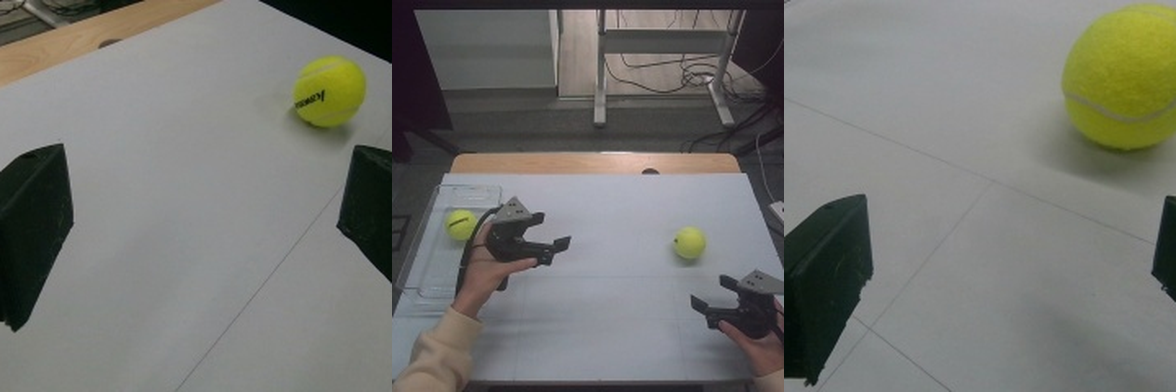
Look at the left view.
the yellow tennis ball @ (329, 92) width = 6.4 cm.
